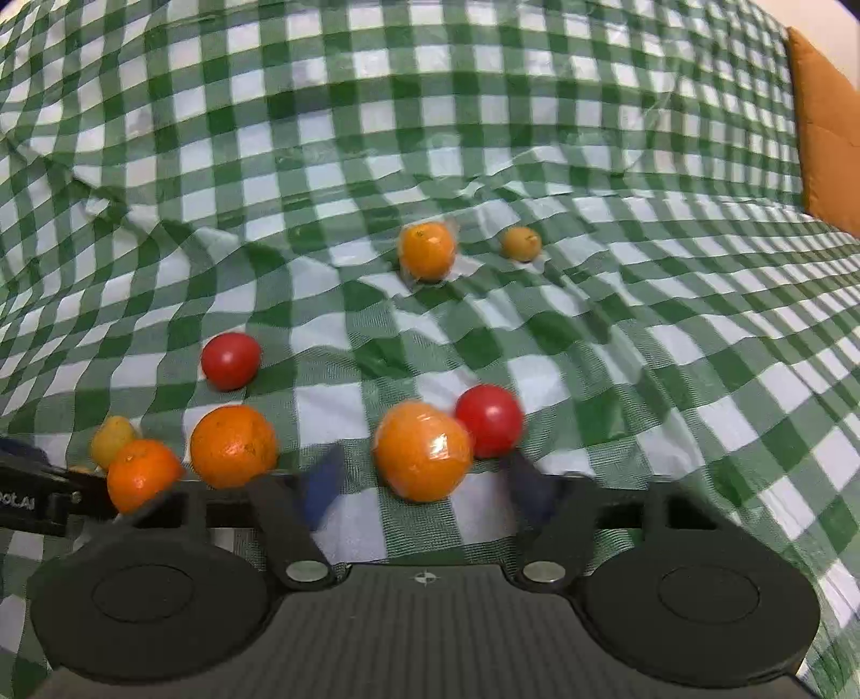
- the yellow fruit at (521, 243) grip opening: 28 millimeters.
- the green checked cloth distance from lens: 311 millimeters.
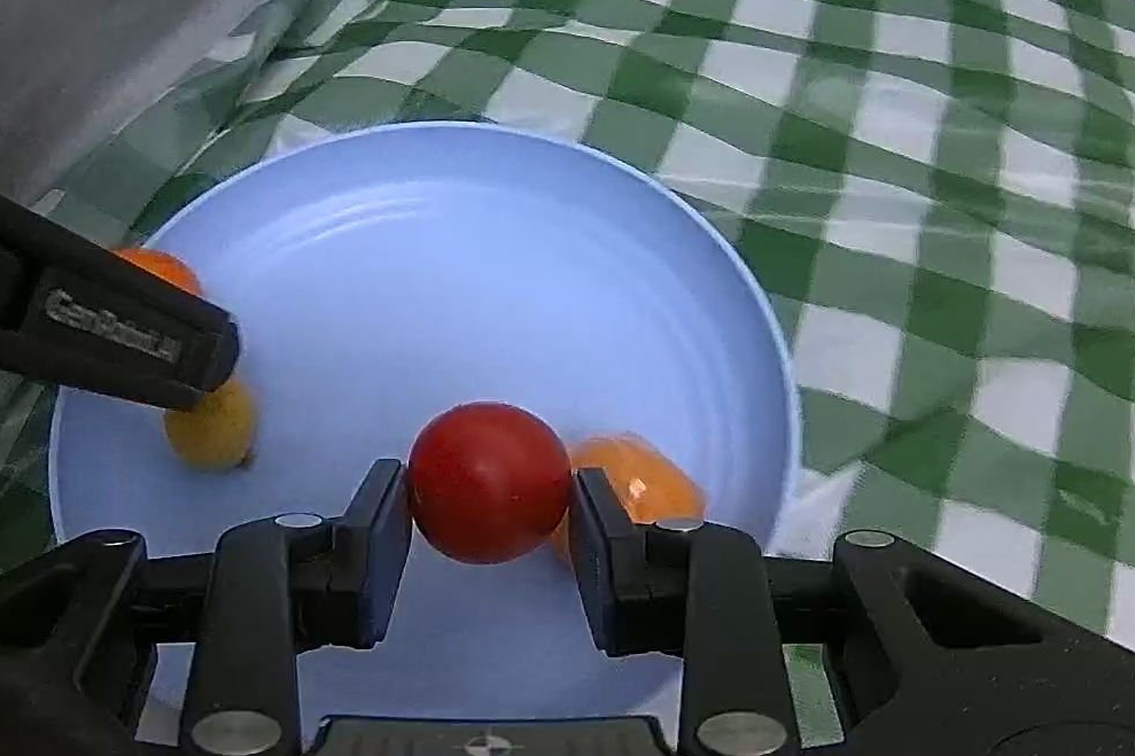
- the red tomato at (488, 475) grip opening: 25 millimeters.
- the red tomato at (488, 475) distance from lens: 129 millimeters.
